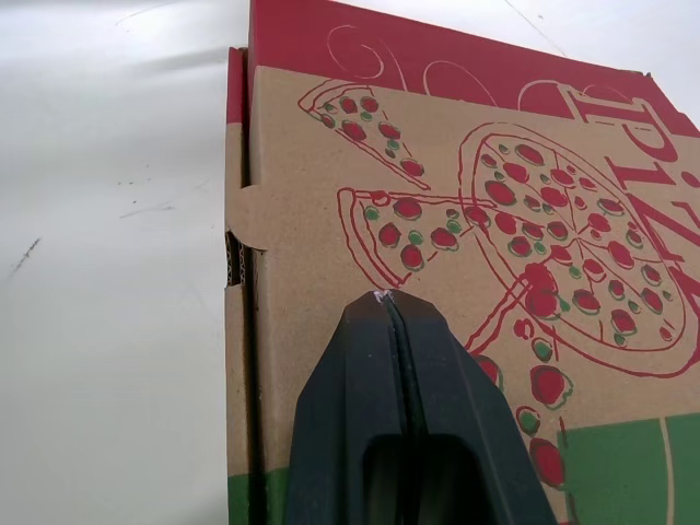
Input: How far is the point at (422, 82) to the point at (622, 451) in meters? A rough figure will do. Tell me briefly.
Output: roughly 0.13m
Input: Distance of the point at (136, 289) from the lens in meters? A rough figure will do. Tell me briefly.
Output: Close to 0.20m.
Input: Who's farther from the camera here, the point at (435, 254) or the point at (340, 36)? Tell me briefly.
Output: I'd go with the point at (340, 36).
